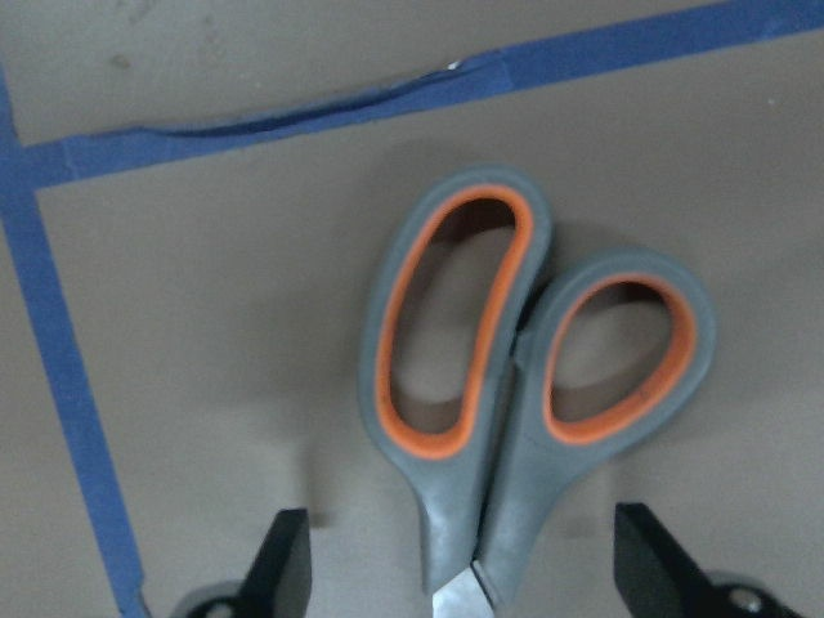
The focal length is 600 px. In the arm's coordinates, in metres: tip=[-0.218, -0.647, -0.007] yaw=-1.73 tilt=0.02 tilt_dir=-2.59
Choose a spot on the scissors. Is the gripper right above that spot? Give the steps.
Scissors: at (509, 437)
Where the gripper would land: (459, 526)
Gap right in the image: about 0.011 m
Gap up in the image: about 0.030 m
Image right, in the arm's axes = (cos(yaw), sin(yaw)) = (cos(-1.73), sin(-1.73)) = (-0.159, -0.987)
Image up, in the arm's axes = (-sin(yaw), cos(yaw)) = (0.987, -0.159)
Move = gap right * image right + gap up * image up = 0.011 * (-0.159, -0.987) + 0.030 * (0.987, -0.159) = (0.028, -0.016) m
Goal = tip + move = (-0.218, -0.647) + (0.028, -0.016) = (-0.190, -0.663) m
Length of the move = sqrt(0.028^2 + (-0.016)^2) = 0.032 m
Lined up (within 0.02 m)? 0.032 >= 0.02, so no
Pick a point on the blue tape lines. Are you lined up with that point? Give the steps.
Blue tape lines: at (72, 385)
Where the gripper would land: (459, 526)
Gap right in the image: about -0.097 m
Gap up in the image: about 0.042 m
Image right, in the arm's axes = (cos(yaw), sin(yaw)) = (cos(-1.73), sin(-1.73)) = (-0.159, -0.987)
Image up, in the arm's axes = (-sin(yaw), cos(yaw)) = (0.987, -0.159)
Move = gap right * image right + gap up * image up = -0.097 * (-0.159, -0.987) + 0.042 * (0.987, -0.159) = (0.057, 0.089) m
Goal = tip + move = (-0.218, -0.647) + (0.057, 0.089) = (-0.161, -0.558) m
Length of the move = sqrt(0.057^2 + 0.089^2) = 0.106 m
Lined up (within 0.02 m)? 0.106 >= 0.02, so no
